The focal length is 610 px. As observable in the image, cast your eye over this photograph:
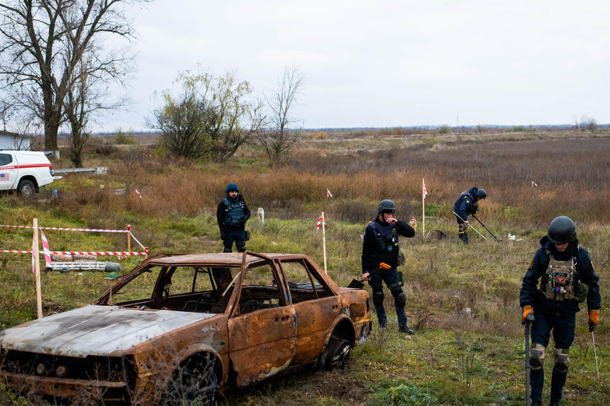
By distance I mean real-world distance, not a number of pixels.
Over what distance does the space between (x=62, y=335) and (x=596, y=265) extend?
10824 millimetres

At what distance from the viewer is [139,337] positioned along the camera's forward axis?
14.5 ft

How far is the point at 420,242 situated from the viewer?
613 inches

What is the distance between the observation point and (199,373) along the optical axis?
472 cm

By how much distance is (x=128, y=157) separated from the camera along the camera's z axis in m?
36.0

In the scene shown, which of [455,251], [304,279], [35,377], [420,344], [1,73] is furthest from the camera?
[1,73]

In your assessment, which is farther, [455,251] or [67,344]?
[455,251]

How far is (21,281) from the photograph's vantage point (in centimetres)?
976

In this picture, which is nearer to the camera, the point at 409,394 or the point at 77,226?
the point at 409,394

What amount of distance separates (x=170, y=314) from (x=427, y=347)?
146 inches

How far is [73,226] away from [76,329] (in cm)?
1208

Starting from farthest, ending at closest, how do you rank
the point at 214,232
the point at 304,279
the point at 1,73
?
the point at 1,73, the point at 214,232, the point at 304,279

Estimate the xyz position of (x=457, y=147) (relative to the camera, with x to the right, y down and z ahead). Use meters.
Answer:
(14.53, -5.32, 57.18)

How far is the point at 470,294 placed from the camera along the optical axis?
10757 mm

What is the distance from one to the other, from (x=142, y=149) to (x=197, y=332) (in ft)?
118

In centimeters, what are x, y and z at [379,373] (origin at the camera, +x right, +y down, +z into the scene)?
(78, 178, 632)

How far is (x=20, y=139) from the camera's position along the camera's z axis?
1538 inches

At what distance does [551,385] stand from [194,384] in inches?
128

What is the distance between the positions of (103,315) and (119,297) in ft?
15.1

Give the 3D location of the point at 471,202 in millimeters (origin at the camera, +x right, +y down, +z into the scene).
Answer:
(4309, -18, 15585)

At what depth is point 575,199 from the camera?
64.2ft

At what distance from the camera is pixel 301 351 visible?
5.77 m

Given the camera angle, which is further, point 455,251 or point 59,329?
point 455,251
